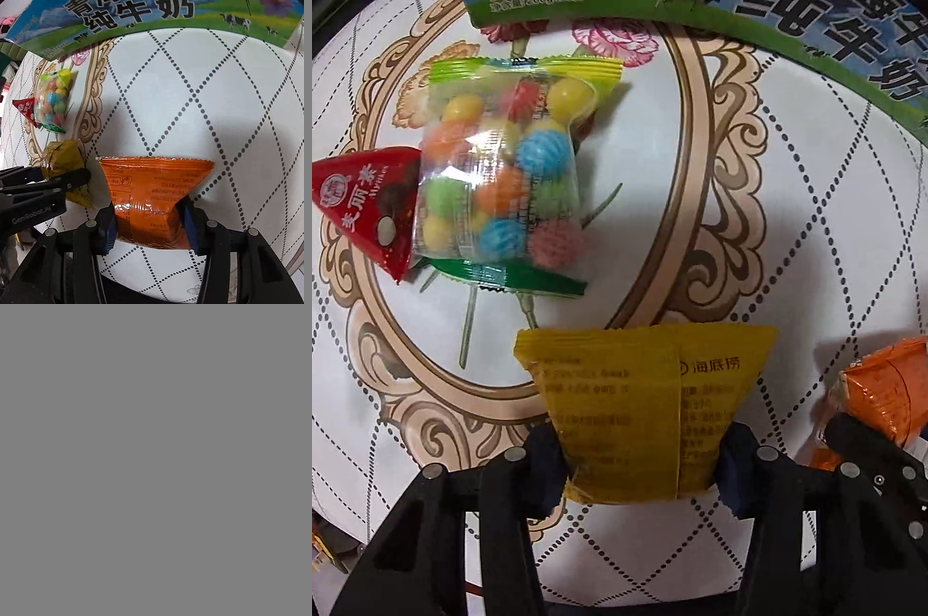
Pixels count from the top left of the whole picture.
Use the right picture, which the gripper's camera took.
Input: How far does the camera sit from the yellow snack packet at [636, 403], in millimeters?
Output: Its depth is about 76 mm.
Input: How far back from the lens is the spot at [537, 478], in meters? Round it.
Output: It's roughly 0.07 m from the lens.
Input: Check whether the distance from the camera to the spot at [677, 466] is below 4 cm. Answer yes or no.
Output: no
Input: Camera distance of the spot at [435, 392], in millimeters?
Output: It's roughly 106 mm from the lens.
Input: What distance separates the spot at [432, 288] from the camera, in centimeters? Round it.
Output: Around 10 cm.
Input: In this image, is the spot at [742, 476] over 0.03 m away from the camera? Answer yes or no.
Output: yes
